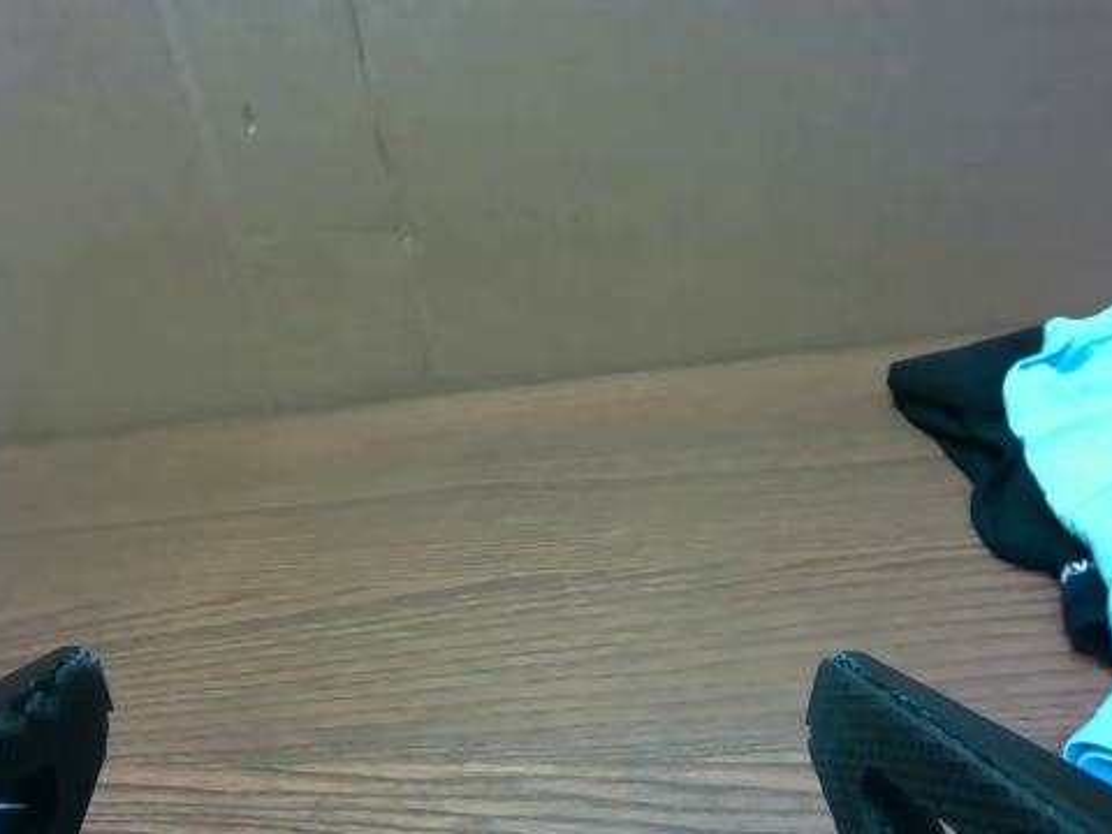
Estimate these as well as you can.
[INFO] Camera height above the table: 0.257 m
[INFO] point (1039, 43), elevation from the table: 0.199 m
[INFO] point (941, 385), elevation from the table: 0.027 m
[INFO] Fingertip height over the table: 0.186 m
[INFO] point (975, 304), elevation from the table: 0.023 m
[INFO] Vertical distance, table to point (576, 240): 0.115 m
